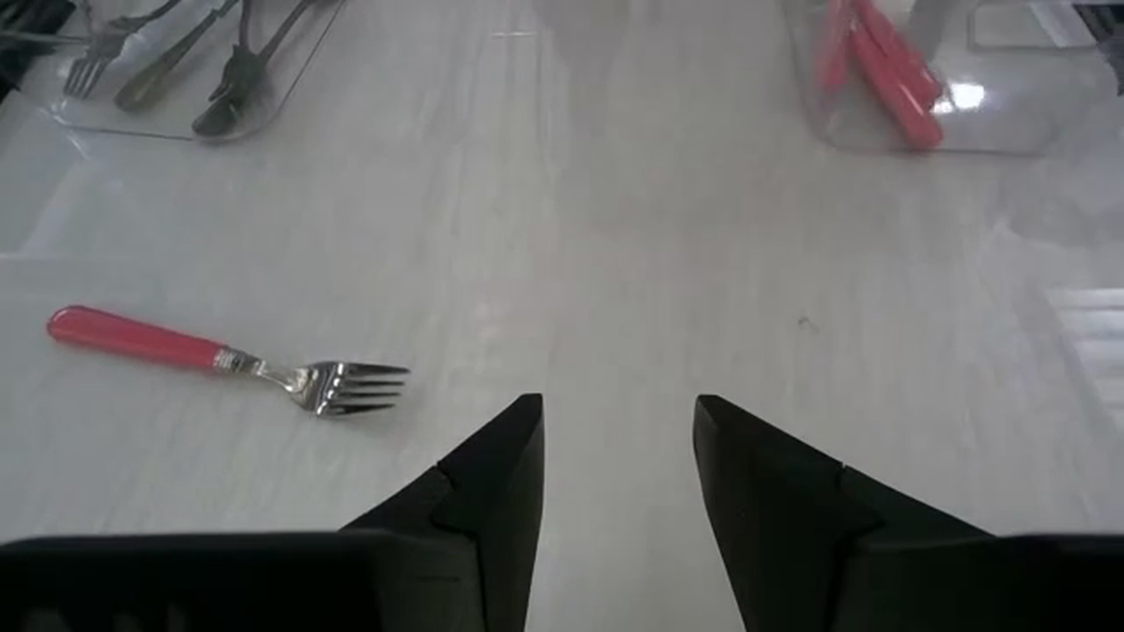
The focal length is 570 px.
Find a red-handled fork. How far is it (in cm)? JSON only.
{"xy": [334, 388], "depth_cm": 18.7}
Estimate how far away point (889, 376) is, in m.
0.200
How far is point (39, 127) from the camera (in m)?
0.254
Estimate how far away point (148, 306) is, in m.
0.218
